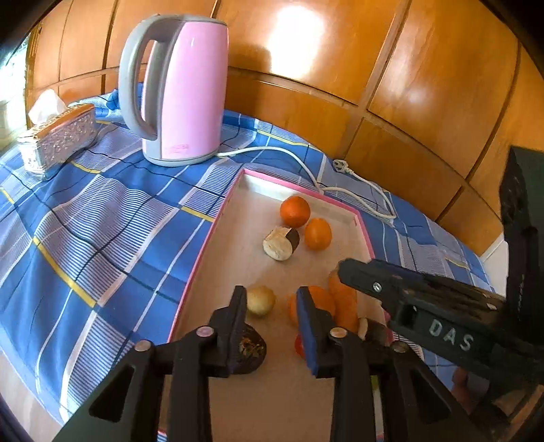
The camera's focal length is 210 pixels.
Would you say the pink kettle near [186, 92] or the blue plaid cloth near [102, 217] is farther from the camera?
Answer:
pink kettle
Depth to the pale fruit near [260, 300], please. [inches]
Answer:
6.3
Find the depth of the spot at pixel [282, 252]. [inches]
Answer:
8.4
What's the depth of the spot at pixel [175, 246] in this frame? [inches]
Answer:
7.8
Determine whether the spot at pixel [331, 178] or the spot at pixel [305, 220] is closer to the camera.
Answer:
spot at pixel [305, 220]
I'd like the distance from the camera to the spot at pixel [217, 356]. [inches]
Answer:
2.7
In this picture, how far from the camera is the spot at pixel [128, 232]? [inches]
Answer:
7.4
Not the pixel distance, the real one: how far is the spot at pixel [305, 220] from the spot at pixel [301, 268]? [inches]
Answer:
2.5
